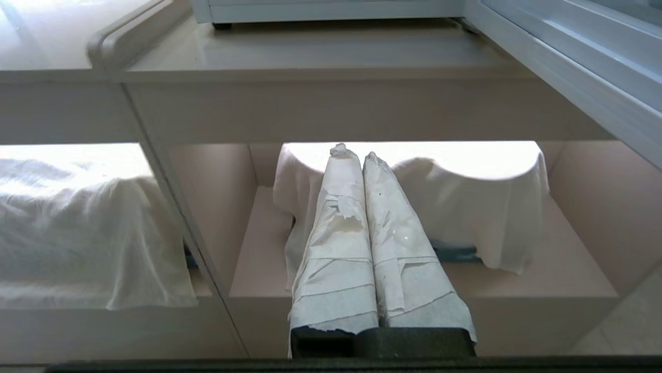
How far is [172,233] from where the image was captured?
2.284 ft

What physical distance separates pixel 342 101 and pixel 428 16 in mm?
168

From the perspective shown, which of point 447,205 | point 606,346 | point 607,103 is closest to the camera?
point 607,103

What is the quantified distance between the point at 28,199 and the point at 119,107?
0.475m

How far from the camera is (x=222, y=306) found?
73.3 cm

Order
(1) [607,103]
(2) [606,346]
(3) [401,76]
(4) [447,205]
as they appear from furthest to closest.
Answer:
1. (2) [606,346]
2. (4) [447,205]
3. (3) [401,76]
4. (1) [607,103]

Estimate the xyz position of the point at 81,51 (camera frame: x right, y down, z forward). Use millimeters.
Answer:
(-303, -164, 402)

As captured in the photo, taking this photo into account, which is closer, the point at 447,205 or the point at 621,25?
the point at 621,25

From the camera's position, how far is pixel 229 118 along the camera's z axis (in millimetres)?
408

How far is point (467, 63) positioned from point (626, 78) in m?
0.178

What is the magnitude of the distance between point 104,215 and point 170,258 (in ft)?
0.500

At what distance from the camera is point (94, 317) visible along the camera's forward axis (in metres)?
0.765

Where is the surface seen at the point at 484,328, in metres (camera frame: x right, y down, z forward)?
(0.360, 0.334, 0.798)

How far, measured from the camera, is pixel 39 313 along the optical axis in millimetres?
748

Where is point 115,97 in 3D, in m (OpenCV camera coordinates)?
(-0.257, -0.107, 0.394)

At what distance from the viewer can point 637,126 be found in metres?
0.189

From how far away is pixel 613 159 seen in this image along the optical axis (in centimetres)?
69.9

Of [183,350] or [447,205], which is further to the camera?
[183,350]

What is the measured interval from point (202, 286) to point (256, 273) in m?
0.115

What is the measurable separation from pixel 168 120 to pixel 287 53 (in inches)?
6.63

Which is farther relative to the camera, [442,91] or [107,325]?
[107,325]

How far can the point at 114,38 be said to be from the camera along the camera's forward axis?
363 millimetres

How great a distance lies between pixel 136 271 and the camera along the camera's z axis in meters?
0.694
